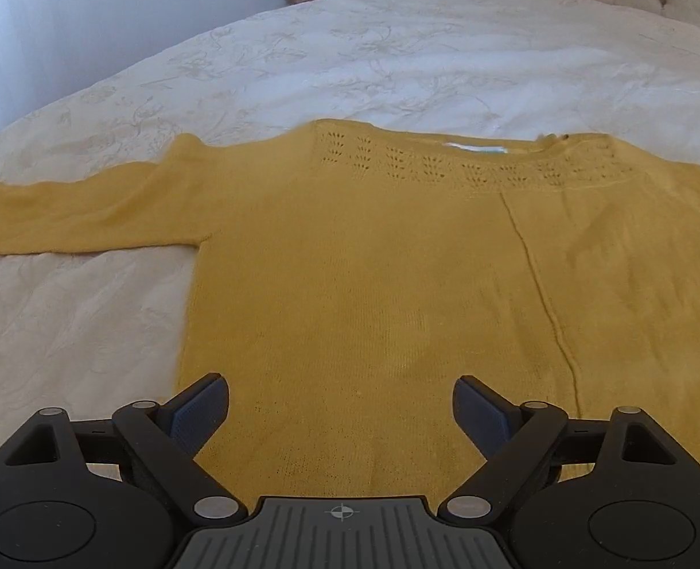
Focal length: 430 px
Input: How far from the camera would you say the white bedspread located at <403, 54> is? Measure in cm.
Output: About 51.7 cm
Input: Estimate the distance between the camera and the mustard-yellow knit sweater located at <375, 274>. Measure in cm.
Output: About 24.3 cm
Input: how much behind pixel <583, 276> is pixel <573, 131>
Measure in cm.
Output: About 14.2 cm
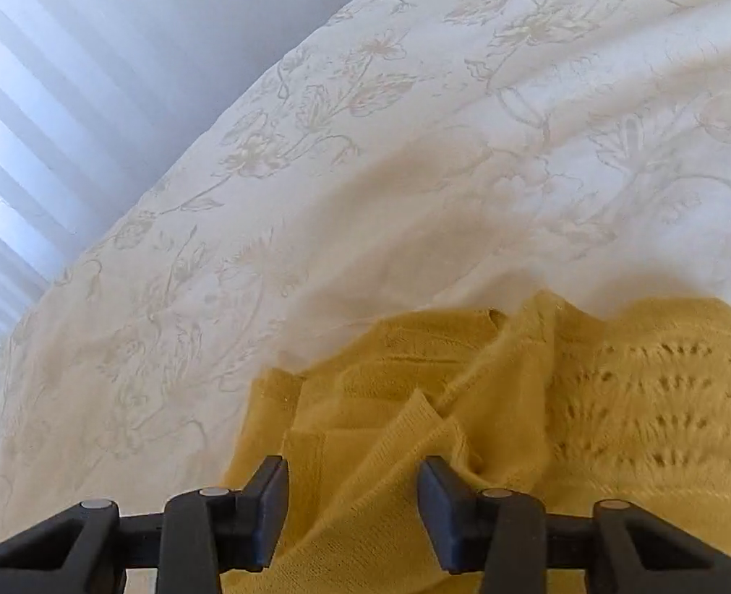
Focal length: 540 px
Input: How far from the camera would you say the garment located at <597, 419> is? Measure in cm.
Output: About 14.8 cm
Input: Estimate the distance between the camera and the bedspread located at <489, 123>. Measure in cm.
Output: About 31.3 cm
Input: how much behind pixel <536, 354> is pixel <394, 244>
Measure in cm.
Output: About 13.0 cm
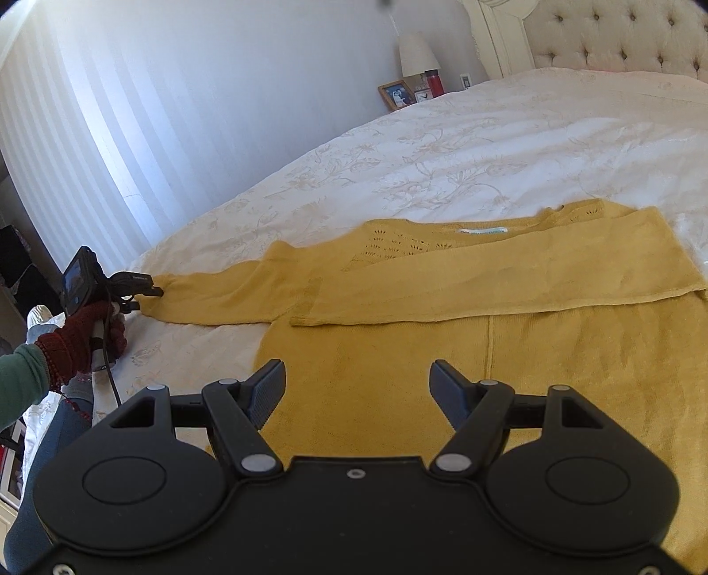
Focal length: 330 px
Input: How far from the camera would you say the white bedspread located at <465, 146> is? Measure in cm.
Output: About 52.4 cm
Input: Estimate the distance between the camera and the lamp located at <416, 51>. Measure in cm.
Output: About 132.0 cm
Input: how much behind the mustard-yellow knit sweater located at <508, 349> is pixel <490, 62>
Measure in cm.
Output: About 93.4 cm
